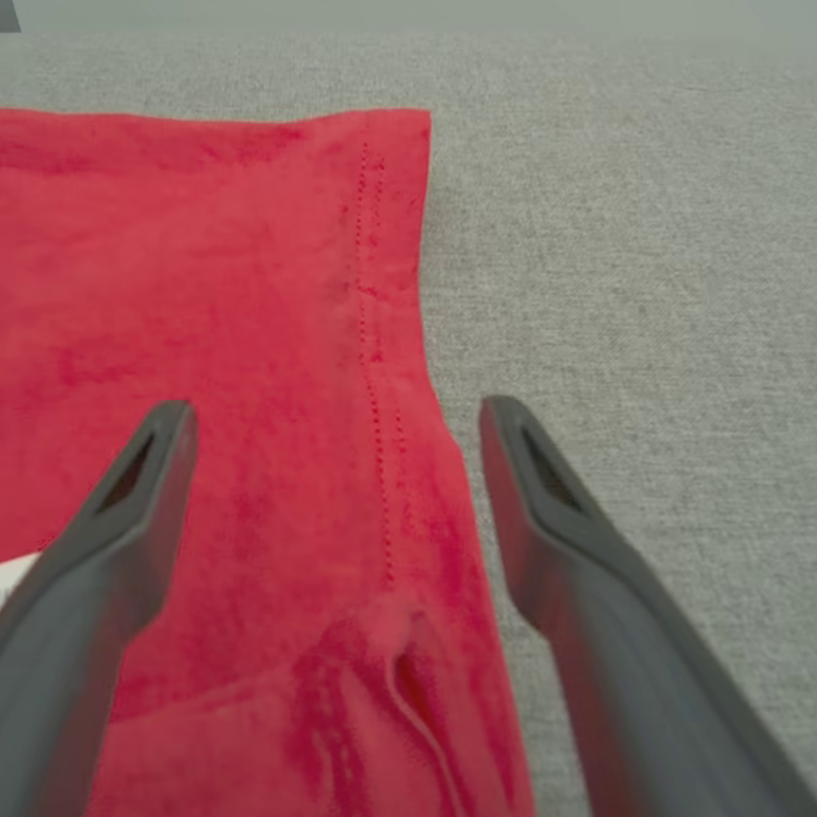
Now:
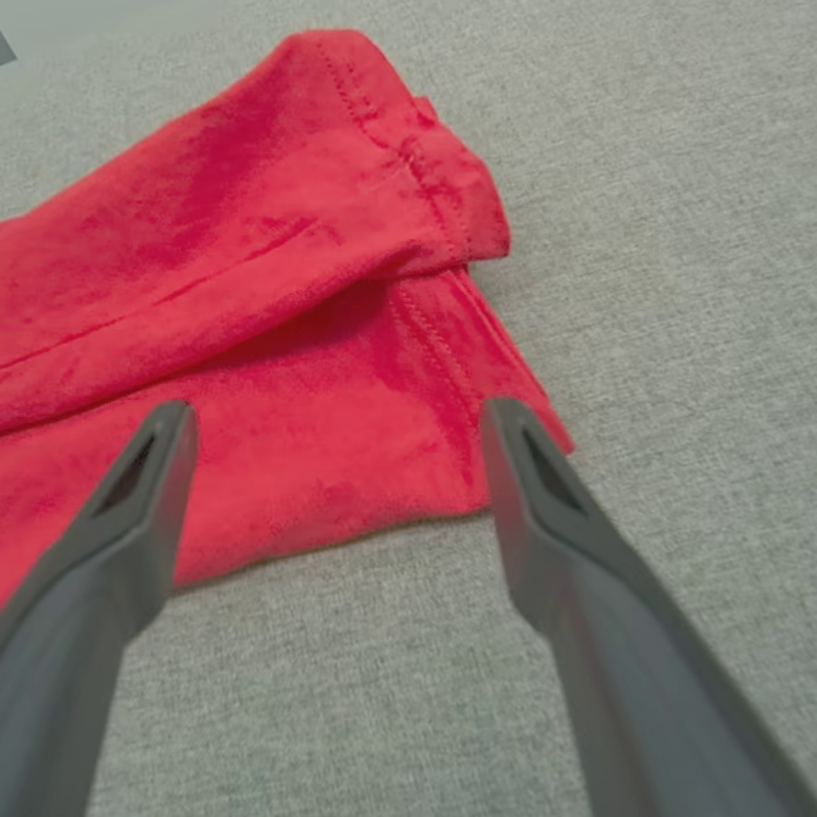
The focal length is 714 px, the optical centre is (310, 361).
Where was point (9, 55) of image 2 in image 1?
[12, 23]
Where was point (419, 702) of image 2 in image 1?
out of view
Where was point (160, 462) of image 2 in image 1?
on the gripper
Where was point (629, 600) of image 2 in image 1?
on the gripper
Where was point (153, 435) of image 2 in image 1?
on the gripper
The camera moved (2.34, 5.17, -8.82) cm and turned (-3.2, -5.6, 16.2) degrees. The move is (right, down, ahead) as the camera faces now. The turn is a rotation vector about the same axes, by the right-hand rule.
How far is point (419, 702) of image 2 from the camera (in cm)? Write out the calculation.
In image 1: out of view, so can't triangulate
Depth ~ 15.1 cm
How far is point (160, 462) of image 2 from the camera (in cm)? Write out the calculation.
In image 1: it moves with the camera, so can't triangulate
Depth ~ 9.3 cm
